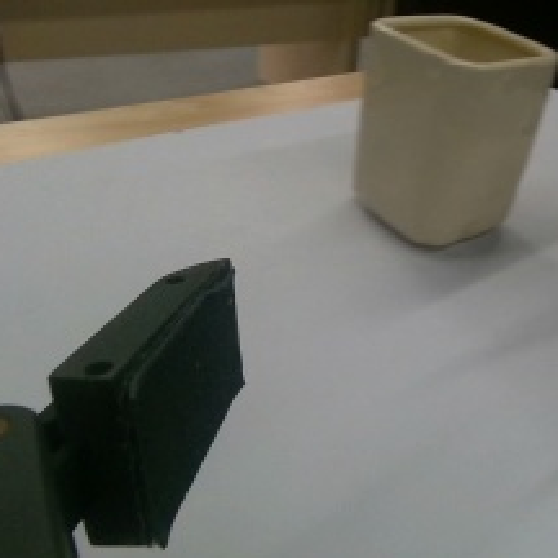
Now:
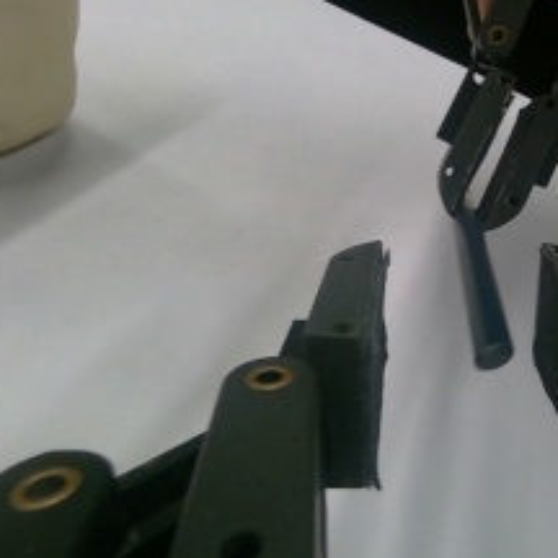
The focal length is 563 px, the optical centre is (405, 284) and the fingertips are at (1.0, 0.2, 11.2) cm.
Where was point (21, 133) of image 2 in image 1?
[481, 228]
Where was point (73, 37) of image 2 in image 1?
[520, 176]
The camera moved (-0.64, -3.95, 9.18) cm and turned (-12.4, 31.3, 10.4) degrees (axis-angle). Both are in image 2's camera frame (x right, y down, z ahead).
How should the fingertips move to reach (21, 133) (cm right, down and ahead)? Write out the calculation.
In image 1: (481, 228)
Lens distortion: small
Corrected for the turn = (481, 228) rotated by (12.4, -31.3, -10.4) degrees = (128, 103)
Disparity in x = 128 - 21 = 107 px
Pixels from centre = 128 - 405 = -277 px
Depth = (focal length · move right - pixels from centre · move ahead) / disparity = (563 · (-0.64) - (-277) · 9.18) / 107 = (-360.32 - (-2542.86)) / 107 = 2182.54 / 107 = 20.4 cm
Right of the camera ≈ -14.1 cm
Down from the camera ≈ -5.6 cm
From the fingertips = (right, down, depth) - fingertips = (-14.1, -5.6, 20.4) - (1.0, 0.2, 11.2) = (-15.1, -5.8, 9.2) cm
Between the fingers? no
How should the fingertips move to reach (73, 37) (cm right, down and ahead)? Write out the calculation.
In image 1: (520, 176)
Lens distortion: small
Corrected for the turn = (520, 176) rotated by (12.4, -31.3, -10.4) degrees = (162, 39)
Disparity in x = 162 - 73 = 89 px
Pixels from centre = 162 - 405 = -243 px
Depth = (focal length · move right - pixels from centre · move ahead) / disparity = (563 · (-0.64) - (-243) · 9.18) / 89 = (-360.32 - (-2230.74)) / 89 = 1870.42 / 89 = 21.0 cm
Right of the camera = (x - centre x) · depth / focal length = (73 - 405) · 21.0 / 563 = -12.4 cm
Down from the camera = (y - centre y) · depth / focal length = (37 - 284) · 21.0 / 563 = -9.2 cm
From the fingertips = (right, down, depth) - fingertips = (-12.4, -9.2, 21.0) - (1.0, 0.2, 11.2) = (-13.4, -9.4, 9.8) cm
Between the fingers? no
